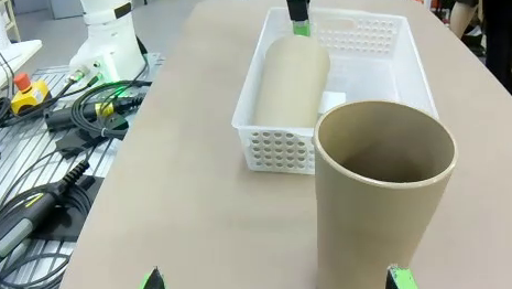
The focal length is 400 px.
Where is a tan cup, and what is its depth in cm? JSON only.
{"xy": [385, 156], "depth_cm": 27.8}
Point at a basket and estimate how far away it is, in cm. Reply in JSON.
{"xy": [376, 64], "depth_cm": 61.9}
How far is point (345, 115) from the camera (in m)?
0.259
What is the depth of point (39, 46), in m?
1.075
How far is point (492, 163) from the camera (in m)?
0.443
